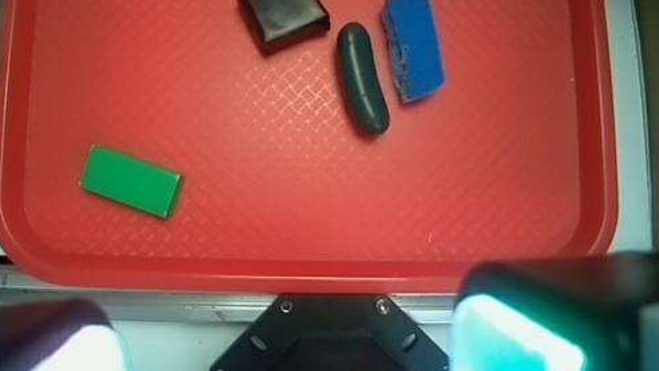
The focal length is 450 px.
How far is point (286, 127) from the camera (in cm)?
29.4
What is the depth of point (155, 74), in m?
0.295
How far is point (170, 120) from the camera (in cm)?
29.3
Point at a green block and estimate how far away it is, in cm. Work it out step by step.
Position in the image: (130, 180)
Opposite edges: (86, 165), (175, 198)
Size in the image = √((175 − 86)² + (198 − 165)²) = 95 px
Physical size ≈ 6.2 cm
Distance from the camera = focal length × physical size / size in the image = 450 × 6.2 / 95 = 29.4 cm
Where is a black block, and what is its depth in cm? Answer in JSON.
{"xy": [282, 10], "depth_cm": 27.6}
